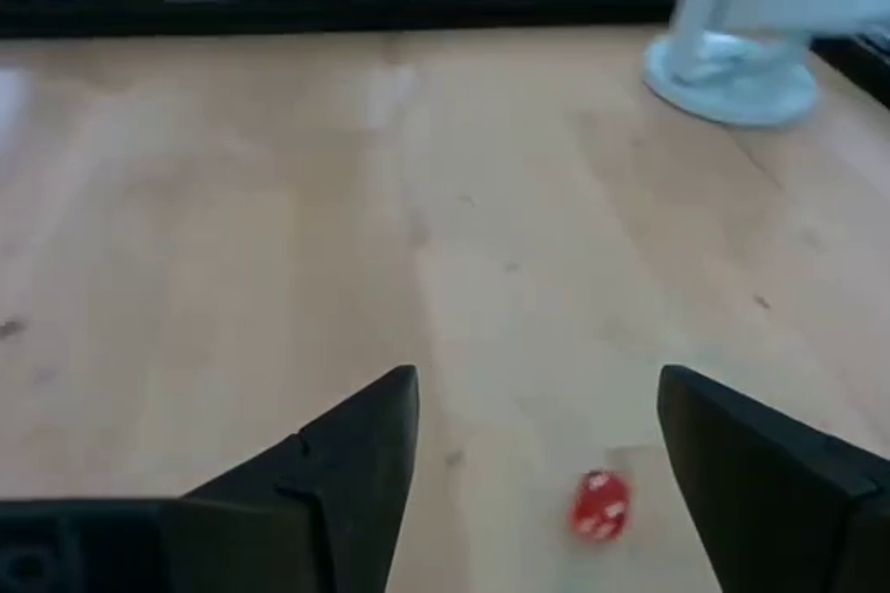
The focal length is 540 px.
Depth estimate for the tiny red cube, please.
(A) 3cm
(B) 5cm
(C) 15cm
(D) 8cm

C

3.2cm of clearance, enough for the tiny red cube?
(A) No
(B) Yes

B

